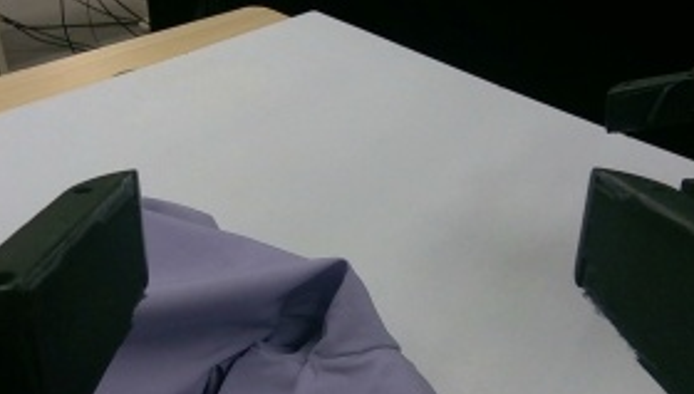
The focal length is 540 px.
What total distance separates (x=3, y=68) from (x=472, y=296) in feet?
5.891

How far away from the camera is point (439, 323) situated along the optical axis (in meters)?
0.316

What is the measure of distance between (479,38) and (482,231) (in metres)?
0.717

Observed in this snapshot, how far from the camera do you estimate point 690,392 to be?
76 mm

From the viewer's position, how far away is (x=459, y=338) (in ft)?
1.016

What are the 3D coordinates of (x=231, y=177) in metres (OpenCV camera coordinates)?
(-0.085, -0.015, 0.392)

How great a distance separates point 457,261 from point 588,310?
8.1 cm

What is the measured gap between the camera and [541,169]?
448 millimetres

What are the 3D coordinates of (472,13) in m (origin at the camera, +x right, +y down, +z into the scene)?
(0.233, -0.343, 0.994)

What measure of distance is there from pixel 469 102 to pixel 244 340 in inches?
14.78

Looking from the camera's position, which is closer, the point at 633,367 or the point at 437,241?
the point at 633,367

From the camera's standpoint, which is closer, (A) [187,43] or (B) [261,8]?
(A) [187,43]

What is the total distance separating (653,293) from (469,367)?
228 mm

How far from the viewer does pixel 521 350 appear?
308 millimetres

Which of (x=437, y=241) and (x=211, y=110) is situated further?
(x=211, y=110)

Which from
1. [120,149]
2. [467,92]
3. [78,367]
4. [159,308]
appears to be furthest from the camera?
[467,92]

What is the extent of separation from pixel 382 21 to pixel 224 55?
671 millimetres

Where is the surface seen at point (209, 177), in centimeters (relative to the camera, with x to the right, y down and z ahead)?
(-10.1, -1.5, 38.9)

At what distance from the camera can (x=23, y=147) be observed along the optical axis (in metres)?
0.386

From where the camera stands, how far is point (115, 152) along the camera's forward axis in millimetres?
396

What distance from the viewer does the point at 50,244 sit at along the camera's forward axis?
6.9 cm

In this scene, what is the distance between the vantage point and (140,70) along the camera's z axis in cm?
49.6

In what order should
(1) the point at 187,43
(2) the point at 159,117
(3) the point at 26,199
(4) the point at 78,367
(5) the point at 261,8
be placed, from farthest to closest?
(5) the point at 261,8
(1) the point at 187,43
(2) the point at 159,117
(3) the point at 26,199
(4) the point at 78,367
